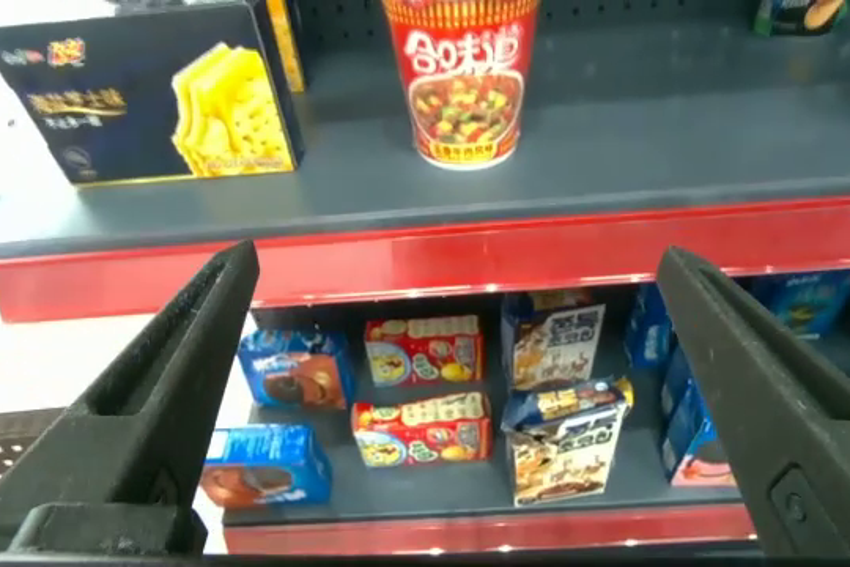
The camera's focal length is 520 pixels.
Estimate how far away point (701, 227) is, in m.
0.28
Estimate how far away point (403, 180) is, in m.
0.31
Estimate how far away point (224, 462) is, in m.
0.53
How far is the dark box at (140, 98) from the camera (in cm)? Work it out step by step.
Real size ≈ 15.8 cm
Opposite edges: (26, 111), (285, 83)
Size in pixels = √((285 - 26)² + (111 - 83)²) = 261 px
Depth = focal length · real size / size in pixels = 520 · 15.8 / 261 = 31.5 cm
